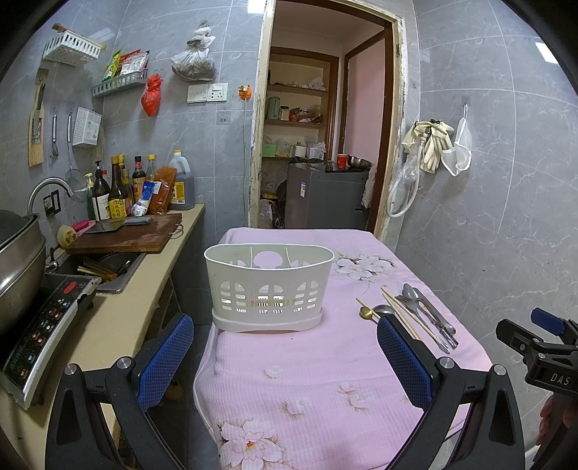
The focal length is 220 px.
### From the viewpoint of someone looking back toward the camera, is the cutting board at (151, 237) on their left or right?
right

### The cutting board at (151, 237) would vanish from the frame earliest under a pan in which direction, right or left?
right

